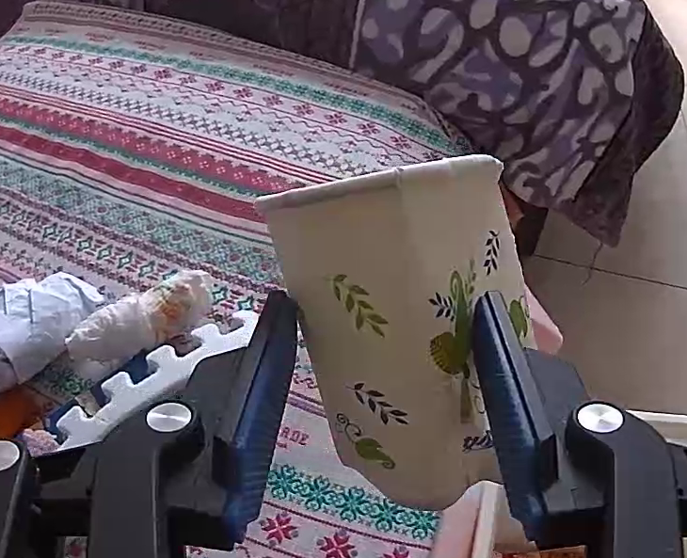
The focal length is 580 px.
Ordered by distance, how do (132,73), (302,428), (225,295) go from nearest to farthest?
(302,428) → (225,295) → (132,73)

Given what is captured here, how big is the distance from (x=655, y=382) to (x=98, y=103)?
647 mm

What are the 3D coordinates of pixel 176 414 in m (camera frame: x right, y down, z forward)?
(-0.025, 0.021, 0.082)

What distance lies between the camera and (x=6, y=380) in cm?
26.4

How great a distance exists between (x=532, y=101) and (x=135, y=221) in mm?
358

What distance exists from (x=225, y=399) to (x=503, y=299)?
0.198 ft

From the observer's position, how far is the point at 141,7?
586 millimetres

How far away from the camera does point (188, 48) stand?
0.53m

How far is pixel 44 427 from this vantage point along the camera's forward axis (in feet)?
0.88

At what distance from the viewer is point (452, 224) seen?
0.11 m

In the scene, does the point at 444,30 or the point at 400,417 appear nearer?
the point at 400,417

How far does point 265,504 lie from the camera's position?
0.27 metres

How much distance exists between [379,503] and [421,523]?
0.073 ft

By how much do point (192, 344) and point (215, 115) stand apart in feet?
0.73

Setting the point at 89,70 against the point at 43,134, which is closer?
the point at 43,134

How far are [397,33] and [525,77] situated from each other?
0.13 meters

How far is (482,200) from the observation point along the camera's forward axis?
0.393ft

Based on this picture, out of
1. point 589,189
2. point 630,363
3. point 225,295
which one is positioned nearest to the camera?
point 225,295

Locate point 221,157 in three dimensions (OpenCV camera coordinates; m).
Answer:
(-0.091, -0.087, 0.416)

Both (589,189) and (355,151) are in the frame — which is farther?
(589,189)

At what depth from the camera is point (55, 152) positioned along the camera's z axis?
0.42m

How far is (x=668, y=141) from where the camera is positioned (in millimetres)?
892

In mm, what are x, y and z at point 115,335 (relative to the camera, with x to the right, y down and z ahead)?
(-118, 33, 287)
